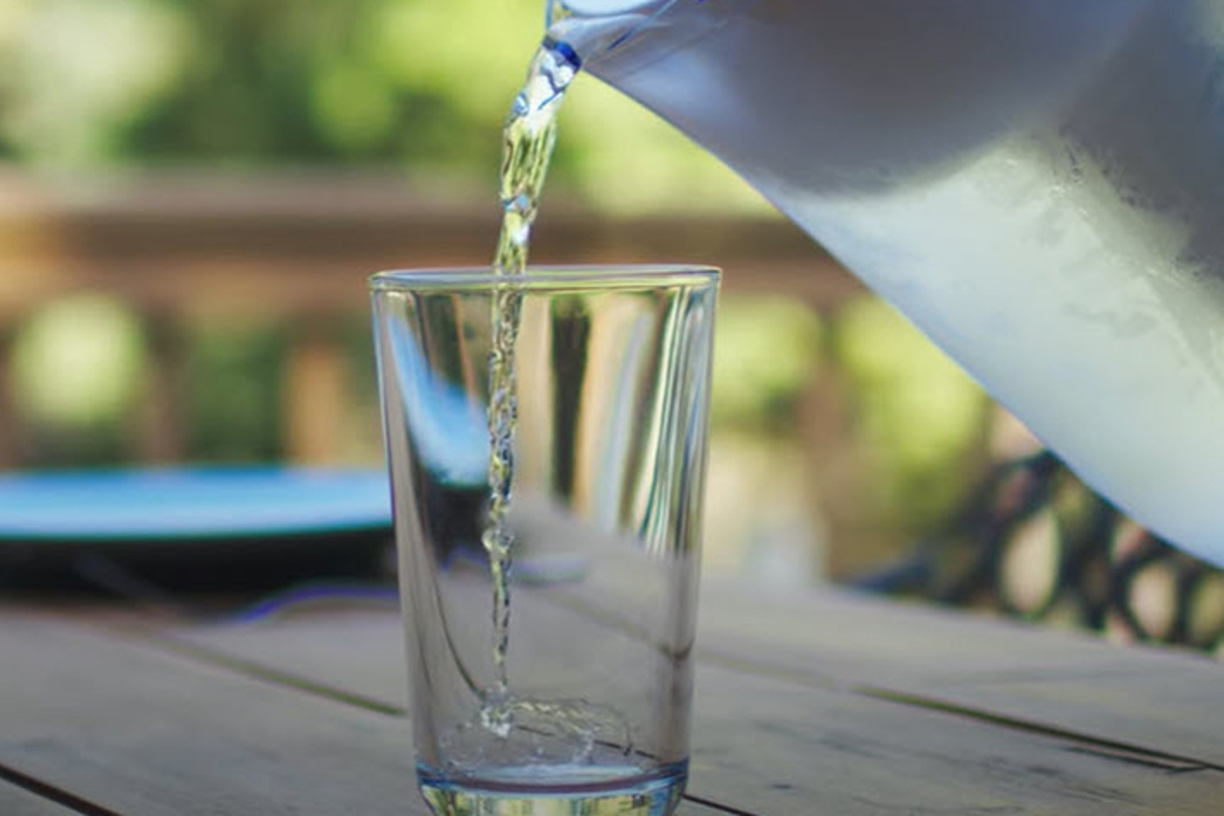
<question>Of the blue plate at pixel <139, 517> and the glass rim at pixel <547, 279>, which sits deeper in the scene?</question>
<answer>blue plate</answer>
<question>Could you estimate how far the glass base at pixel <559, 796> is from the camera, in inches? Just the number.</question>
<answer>32.2</answer>
